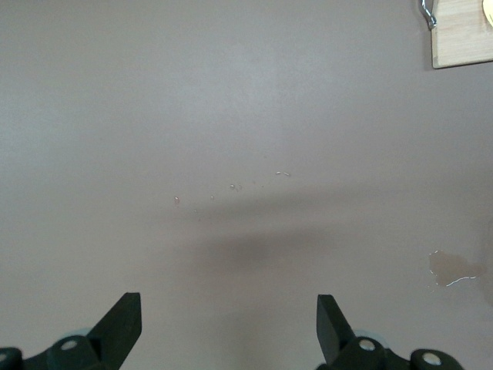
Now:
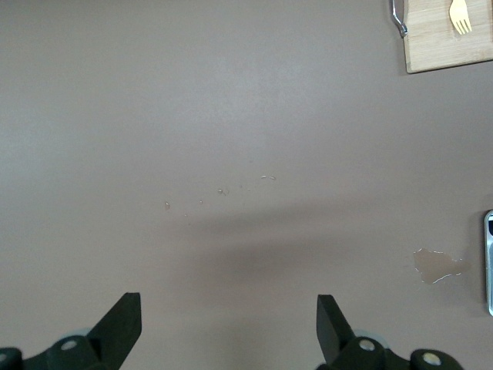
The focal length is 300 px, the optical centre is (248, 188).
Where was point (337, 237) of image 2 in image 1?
[352, 236]
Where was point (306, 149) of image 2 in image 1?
[324, 145]
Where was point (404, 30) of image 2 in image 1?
[433, 22]
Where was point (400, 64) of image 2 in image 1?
[426, 58]
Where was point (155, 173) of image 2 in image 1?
[164, 165]
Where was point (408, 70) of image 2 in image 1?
[434, 65]
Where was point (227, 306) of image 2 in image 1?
[236, 304]
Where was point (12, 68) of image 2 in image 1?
[15, 51]
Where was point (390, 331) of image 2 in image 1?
[401, 332]
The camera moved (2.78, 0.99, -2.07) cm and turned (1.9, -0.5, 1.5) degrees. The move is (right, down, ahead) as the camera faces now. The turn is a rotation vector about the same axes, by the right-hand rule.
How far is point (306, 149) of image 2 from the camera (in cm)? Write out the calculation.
Match in image 1: (324, 145)
Lens distortion: small
Without the rotation = (324, 145) rotated by (-1.9, 0.5, -1.5) degrees = (325, 153)
Shift in x = 325 - 306 = 19 px
Pixels from centre = 325 - 248 = 77 px
Depth = (focal length * move right - pixels from centre * move ahead) / shift = (300 * 2.78 - 77 * (-2.07)) / 19 = (834 - (-159.39)) / 19 = 993.39 / 19 = 52.3 cm
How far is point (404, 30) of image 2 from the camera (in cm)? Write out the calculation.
Match in image 1: (433, 22)
Lens distortion: small
Without the rotation = (433, 22) rotated by (-1.9, 0.5, -1.5) degrees = (429, 29)
Shift in x = 429 - 404 = 25 px
Pixels from centre = 429 - 248 = 181 px
Depth = (focal length * move right - pixels from centre * move ahead) / shift = (300 * 2.78 - 181 * (-2.07)) / 25 = (834 - (-374.67)) / 25 = 1208.67 / 25 = 48.3 cm
